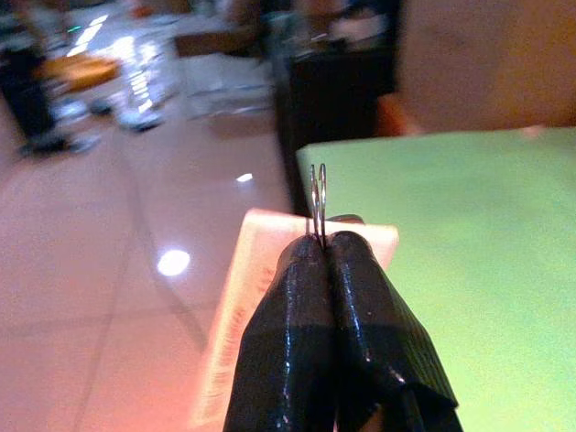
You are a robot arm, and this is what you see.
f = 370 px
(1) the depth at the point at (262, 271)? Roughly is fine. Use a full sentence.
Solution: Looking through the camera, the point at (262, 271) is about 5 inches away.
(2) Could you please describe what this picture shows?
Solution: A dark gripper with thin metal wire loops at its tip is held over a pale pinkish sheet-like item beside a green surface, with a shiny tiled floor and blurry furniture in the background.
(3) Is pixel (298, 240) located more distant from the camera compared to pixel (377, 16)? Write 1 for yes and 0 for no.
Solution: 0
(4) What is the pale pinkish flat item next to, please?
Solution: The green surface.
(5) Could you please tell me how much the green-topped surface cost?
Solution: Sorry, the photo can't tell me its price.
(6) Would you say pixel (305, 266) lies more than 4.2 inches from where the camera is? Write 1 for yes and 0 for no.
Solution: 0
